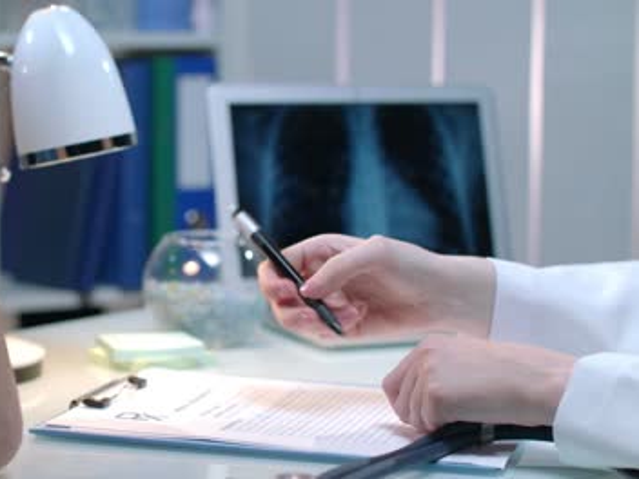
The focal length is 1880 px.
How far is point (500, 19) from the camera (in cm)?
207.6
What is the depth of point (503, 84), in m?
2.078
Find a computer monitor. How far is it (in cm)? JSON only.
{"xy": [362, 164], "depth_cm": 179.4}
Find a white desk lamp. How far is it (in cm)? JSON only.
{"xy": [49, 107], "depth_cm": 140.0}
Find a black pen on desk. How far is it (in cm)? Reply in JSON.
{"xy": [282, 265], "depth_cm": 149.3}
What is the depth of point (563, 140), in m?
2.049
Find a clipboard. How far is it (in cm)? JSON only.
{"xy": [245, 420], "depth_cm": 134.4}
